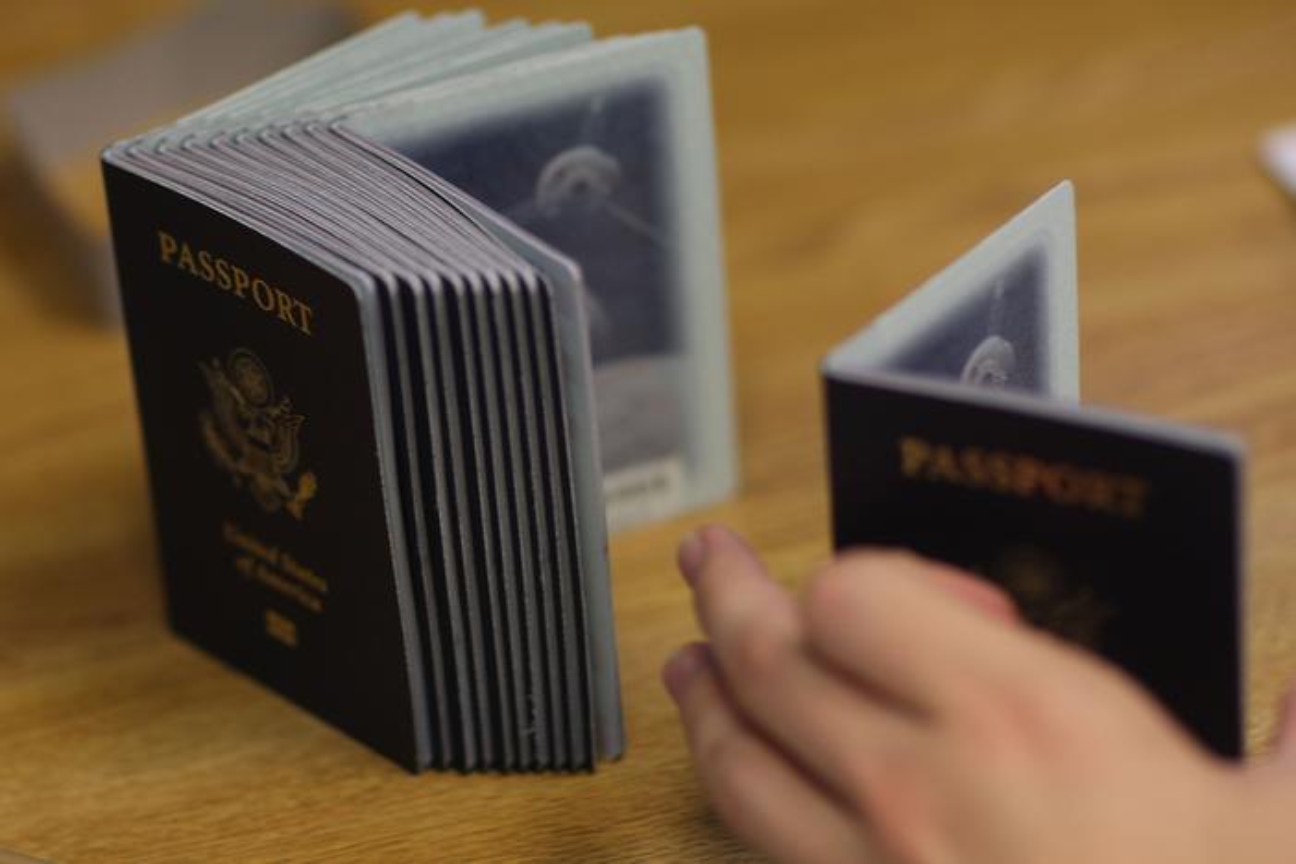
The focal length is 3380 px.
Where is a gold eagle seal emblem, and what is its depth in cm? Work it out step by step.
Pixel: (255, 432)
Opposite edges: (215, 359), (296, 517)
Size in pixels = sqrt((296 - 215)^2 + (517 - 359)^2) = 178 px
Real size: about 4.4 cm
Distance from the camera = focal length * real size / size in pixels = 3380 * 4.4 / 178 = 83.6 cm
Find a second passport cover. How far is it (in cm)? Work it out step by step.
Pixel: (1045, 473)
Opposite edges: (896, 307), (1239, 750)
Size in pixels = sqrt((1239 - 896)^2 + (750 - 307)^2) = 560 px
Real size: about 11.8 cm
Distance from the camera = focal length * real size / size in pixels = 3380 * 11.8 / 560 = 71.2 cm
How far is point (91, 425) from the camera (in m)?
0.997
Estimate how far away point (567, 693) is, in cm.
81.3
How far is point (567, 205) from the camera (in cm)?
87.7
